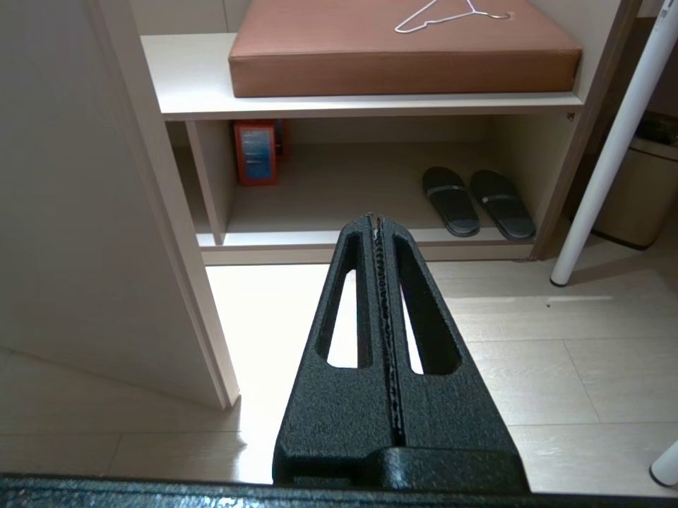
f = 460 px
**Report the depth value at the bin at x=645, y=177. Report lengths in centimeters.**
106.7 cm

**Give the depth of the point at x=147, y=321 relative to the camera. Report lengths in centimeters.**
72.1 cm

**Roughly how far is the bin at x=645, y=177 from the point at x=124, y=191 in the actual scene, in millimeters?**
1112 mm

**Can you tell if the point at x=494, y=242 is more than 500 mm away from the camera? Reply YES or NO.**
YES

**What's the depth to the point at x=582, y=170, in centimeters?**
121.2 cm

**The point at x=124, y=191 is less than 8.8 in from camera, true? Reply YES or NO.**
NO

